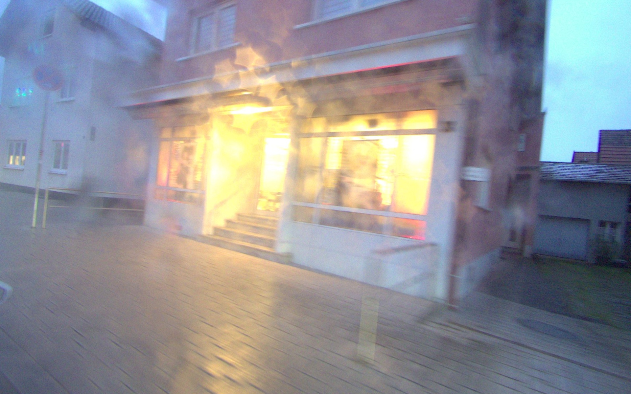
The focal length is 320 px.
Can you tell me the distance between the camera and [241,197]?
27.8 feet

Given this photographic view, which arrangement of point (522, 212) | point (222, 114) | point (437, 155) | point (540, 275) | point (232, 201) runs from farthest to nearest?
point (522, 212), point (540, 275), point (232, 201), point (222, 114), point (437, 155)

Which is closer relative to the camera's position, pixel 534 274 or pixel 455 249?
pixel 455 249

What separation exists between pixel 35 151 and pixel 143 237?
10.2 meters

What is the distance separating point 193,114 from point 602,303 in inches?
422

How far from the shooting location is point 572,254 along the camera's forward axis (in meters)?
16.6

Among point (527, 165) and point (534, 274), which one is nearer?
point (534, 274)

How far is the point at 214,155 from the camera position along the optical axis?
25.7 feet

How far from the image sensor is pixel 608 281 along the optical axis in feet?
37.3

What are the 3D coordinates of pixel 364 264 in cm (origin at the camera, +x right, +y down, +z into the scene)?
(83, 98, 563)

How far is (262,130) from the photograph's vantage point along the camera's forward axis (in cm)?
866

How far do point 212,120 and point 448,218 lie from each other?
6022 millimetres

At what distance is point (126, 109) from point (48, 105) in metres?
7.34

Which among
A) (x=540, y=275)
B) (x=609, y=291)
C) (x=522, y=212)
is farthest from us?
(x=522, y=212)

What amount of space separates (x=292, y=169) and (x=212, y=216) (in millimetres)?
2652

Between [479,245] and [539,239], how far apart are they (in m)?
12.7

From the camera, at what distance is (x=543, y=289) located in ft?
28.9

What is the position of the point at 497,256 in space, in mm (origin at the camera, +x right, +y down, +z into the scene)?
(6520, 1772, 11708)

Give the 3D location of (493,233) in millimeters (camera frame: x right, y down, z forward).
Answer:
(5477, 819, 10045)

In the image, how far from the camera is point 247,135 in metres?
8.43

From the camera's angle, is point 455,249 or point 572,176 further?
point 572,176

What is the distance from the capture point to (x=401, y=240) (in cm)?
534

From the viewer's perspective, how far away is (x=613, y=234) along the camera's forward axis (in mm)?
15842
